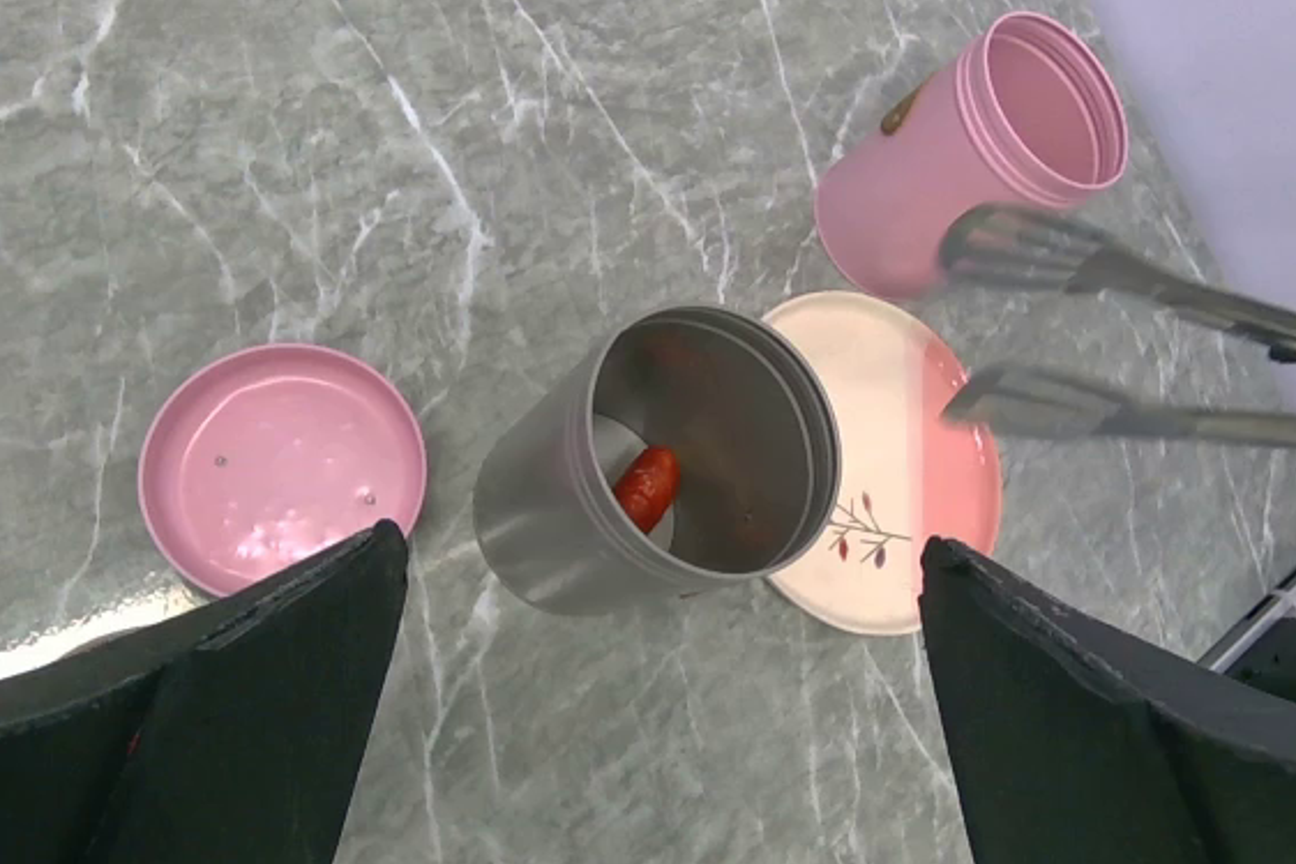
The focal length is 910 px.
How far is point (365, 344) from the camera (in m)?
0.433
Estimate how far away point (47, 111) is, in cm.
39.3
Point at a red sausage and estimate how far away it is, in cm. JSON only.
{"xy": [644, 491], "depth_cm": 43.8}
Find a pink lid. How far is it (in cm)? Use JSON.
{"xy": [287, 445], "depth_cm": 39.6}
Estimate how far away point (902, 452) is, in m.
0.559
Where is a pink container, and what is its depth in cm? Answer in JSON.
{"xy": [1034, 81], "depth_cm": 52.0}
